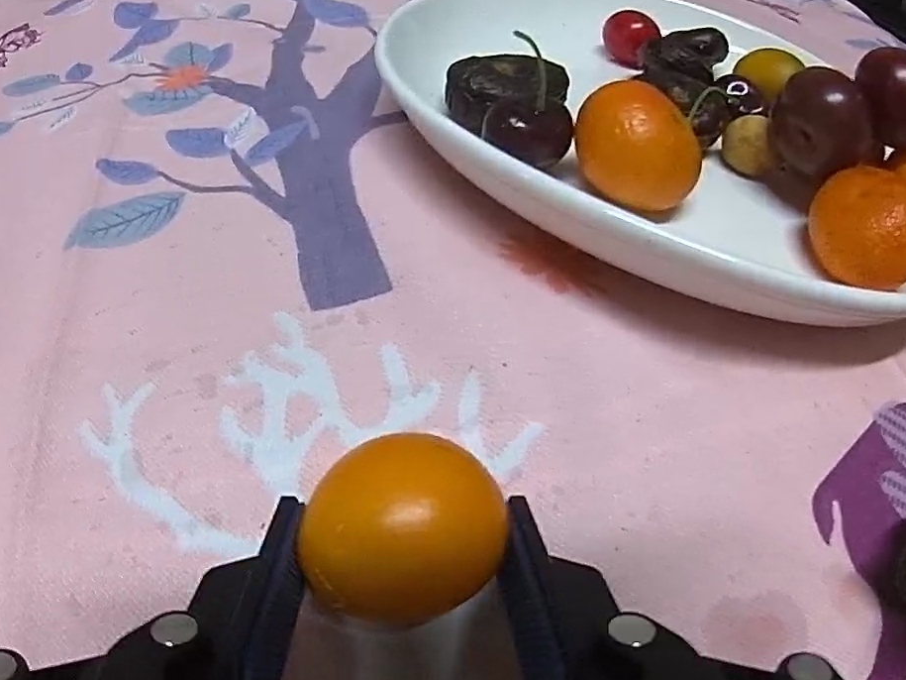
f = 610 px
Edge to edge, the small round orange fruit spans 3.5 cm.
Of the pink tablecloth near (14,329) and the small round orange fruit, the camera is closer to the small round orange fruit.
